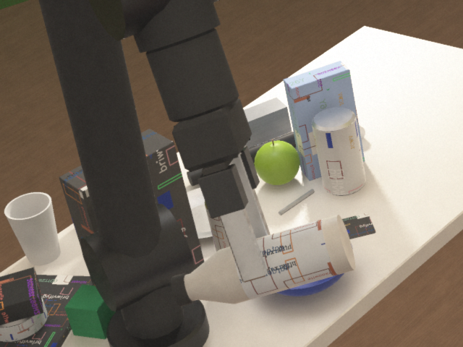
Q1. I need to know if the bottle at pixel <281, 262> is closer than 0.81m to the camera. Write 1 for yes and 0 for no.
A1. 0

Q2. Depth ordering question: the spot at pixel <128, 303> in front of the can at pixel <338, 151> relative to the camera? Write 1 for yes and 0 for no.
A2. 1

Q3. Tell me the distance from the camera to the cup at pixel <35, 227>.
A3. Somewhere near 1.9m.

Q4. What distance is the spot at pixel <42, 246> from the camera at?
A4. Roughly 1.9m.

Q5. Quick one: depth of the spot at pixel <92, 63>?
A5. The camera is 1.4m from the spot at pixel <92, 63>.

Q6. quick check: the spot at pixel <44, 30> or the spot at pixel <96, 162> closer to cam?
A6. The spot at pixel <96, 162> is in front.

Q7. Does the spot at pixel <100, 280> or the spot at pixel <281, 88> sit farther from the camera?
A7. I think the spot at pixel <281, 88>.

